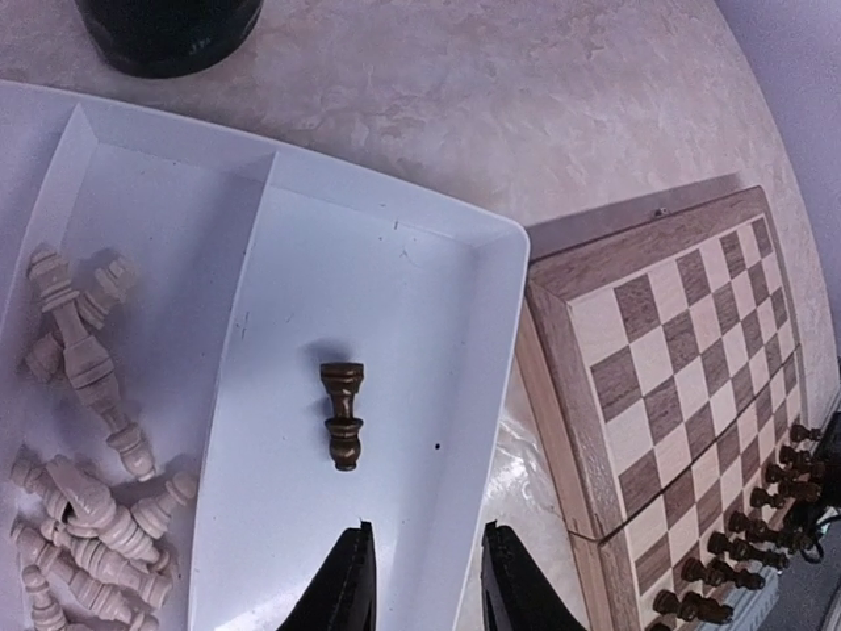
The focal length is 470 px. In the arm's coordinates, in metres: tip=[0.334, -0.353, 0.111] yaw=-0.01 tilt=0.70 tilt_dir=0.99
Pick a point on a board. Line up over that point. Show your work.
Board: pixel (659, 351)
Spot straight below the gripper: (330, 468)
Offset right in the picture ≈ 0.171 m
Offset up in the picture ≈ 0.044 m
Picture right, in the arm's axes = (cos(yaw), sin(yaw)) = (cos(-0.01), sin(-0.01)) = (1.000, -0.010)
Picture up, in the arm's axes = (-sin(yaw), cos(yaw)) = (0.010, 1.000)
Move = offset right × picture right + offset up × picture up = 0.171 × (1.000, -0.010) + 0.044 × (0.010, 1.000) = (0.171, 0.042) m
Goal = tip + move = (0.334, -0.353) + (0.171, 0.042) = (0.505, -0.311) m
Distance to move = √(0.171² + 0.042²) = 0.176 m
Already lined up (within 0.02 m)? 0.176 ≥ 0.02, so no
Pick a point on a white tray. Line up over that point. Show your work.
White tray: pixel (284, 259)
Spot straight below the gripper: (330, 468)
Offset right in the picture ≈ -0.019 m
Offset up in the picture ≈ 0.084 m
Picture right, in the arm's axes = (cos(yaw), sin(yaw)) = (cos(-0.01), sin(-0.01)) = (1.000, -0.010)
Picture up, in the arm's axes = (-sin(yaw), cos(yaw)) = (0.010, 1.000)
Move = offset right × picture right + offset up × picture up = -0.019 × (1.000, -0.010) + 0.084 × (0.010, 1.000) = (-0.018, 0.084) m
Goal = tip + move = (0.334, -0.353) + (-0.018, 0.084) = (0.316, -0.269) m
Distance to move = √((-0.018)² + 0.084²) = 0.086 m
Already lined up (within 0.02 m)? 0.086 ≥ 0.02, so no
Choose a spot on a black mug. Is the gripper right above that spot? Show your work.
Black mug: pixel (147, 38)
Spot straight below the gripper: (330, 468)
Offset right in the picture ≈ -0.085 m
Offset up in the picture ≈ 0.159 m
Picture right, in the arm's axes = (cos(yaw), sin(yaw)) = (cos(-0.01), sin(-0.01)) = (1.000, -0.010)
Picture up, in the arm's axes = (-sin(yaw), cos(yaw)) = (0.010, 1.000)
Move = offset right × picture right + offset up × picture up = -0.085 × (1.000, -0.010) + 0.159 × (0.010, 1.000) = (-0.083, 0.160) m
Goal = tip + move = (0.334, -0.353) + (-0.083, 0.160) = (0.251, -0.193) m
Distance to move = √((-0.083)² + 0.160²) = 0.180 m
Lined up (within 0.02 m)? 0.180 ≥ 0.02, so no
